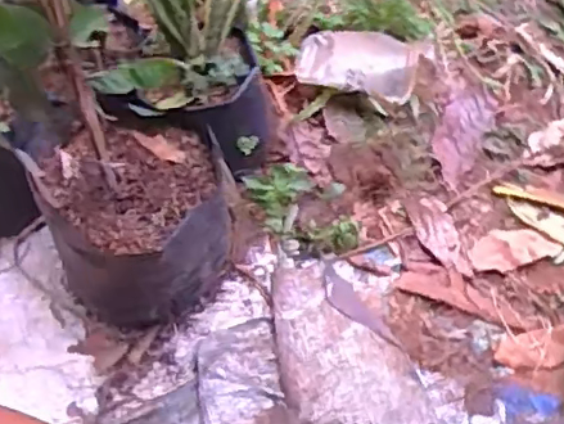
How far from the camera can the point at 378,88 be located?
991mm

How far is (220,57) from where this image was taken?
2.810 feet

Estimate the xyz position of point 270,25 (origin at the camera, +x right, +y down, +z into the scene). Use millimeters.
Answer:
(-16, -259, 1039)

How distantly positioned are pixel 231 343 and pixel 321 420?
0.132 metres

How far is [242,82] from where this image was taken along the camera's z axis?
86.0cm

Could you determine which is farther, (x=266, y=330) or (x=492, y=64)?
(x=492, y=64)

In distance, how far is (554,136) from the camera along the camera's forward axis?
0.981 metres

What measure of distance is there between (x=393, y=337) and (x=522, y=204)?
258 mm

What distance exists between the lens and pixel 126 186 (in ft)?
2.535

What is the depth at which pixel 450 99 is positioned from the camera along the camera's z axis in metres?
1.002

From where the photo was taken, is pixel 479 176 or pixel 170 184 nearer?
pixel 170 184

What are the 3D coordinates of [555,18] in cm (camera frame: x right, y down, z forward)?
(40.1, -28.3, 109.3)

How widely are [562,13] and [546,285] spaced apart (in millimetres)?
443

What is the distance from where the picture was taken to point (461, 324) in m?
0.873

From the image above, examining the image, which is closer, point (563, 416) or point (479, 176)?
point (563, 416)

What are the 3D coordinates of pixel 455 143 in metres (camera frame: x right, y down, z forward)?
(0.228, -0.090, 0.980)

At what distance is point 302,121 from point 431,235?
8.96 inches

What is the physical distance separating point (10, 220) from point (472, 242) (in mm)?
569

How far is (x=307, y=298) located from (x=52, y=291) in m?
0.301

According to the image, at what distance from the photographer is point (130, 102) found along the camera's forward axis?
0.821 m

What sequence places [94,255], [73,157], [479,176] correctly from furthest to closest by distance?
1. [479,176]
2. [73,157]
3. [94,255]

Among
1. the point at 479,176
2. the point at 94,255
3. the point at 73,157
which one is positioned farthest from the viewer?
the point at 479,176

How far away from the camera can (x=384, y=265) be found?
0.907 m
